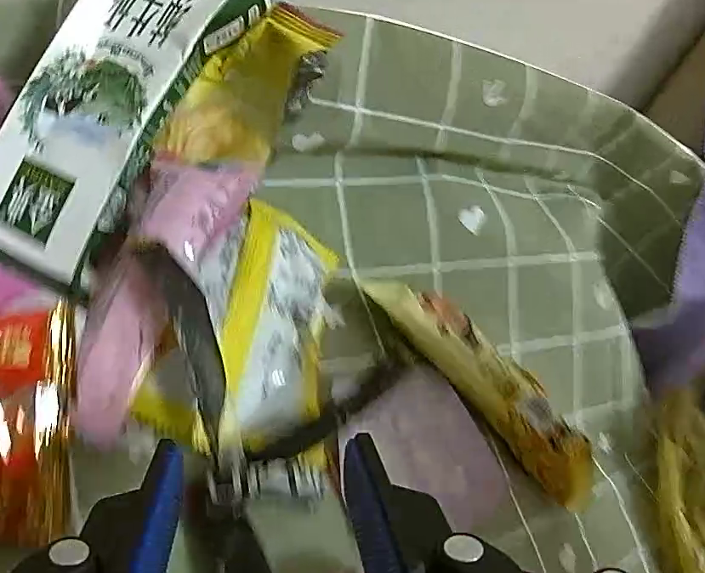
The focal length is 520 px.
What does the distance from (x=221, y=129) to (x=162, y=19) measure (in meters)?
0.05

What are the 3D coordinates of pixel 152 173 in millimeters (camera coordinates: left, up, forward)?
(76, 45, 188)

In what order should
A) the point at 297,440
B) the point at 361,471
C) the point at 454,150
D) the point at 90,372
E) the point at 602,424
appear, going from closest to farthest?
the point at 361,471 → the point at 90,372 → the point at 297,440 → the point at 454,150 → the point at 602,424

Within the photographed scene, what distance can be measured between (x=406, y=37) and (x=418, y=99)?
0.03 meters

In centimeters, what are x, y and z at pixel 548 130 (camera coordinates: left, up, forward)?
(-12.0, 9.4, 28.9)

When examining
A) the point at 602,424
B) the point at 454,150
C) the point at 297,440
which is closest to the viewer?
the point at 297,440

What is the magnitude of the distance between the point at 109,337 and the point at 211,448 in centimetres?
5.1

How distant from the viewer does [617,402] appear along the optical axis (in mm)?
323

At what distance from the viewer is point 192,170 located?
0.19m

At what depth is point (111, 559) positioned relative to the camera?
6.7 cm

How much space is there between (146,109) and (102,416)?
0.350 feet

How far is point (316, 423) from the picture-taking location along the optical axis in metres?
0.20

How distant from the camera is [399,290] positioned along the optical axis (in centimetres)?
24.6

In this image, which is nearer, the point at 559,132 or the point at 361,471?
the point at 361,471

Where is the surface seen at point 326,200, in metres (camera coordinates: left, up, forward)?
(0.012, 0.044, 0.264)

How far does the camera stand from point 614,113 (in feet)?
0.94

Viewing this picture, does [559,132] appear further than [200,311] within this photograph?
Yes

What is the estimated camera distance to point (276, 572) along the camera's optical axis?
0.16 metres

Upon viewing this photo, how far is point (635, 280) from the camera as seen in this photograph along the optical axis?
0.39 m

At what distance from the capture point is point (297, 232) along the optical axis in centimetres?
24.3

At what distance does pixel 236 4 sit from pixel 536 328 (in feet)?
0.77

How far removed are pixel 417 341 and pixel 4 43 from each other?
23.2 centimetres

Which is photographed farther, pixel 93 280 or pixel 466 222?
pixel 466 222
